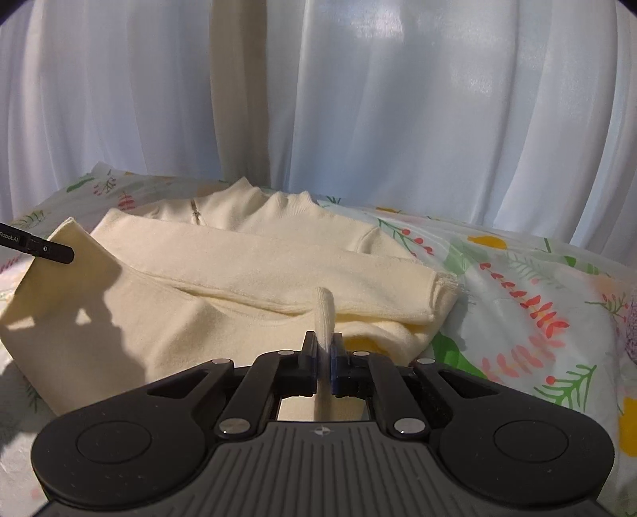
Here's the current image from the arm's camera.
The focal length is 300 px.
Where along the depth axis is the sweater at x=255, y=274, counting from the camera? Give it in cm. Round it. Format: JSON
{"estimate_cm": 27}
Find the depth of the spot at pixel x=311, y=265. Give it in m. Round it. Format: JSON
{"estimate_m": 0.28}
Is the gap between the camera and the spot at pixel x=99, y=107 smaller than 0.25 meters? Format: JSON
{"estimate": false}
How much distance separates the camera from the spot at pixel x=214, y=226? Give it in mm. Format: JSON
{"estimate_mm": 355}
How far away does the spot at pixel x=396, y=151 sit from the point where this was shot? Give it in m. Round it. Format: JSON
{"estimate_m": 0.42}
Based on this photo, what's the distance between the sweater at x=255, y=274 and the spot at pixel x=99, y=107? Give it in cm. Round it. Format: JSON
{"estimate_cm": 66}
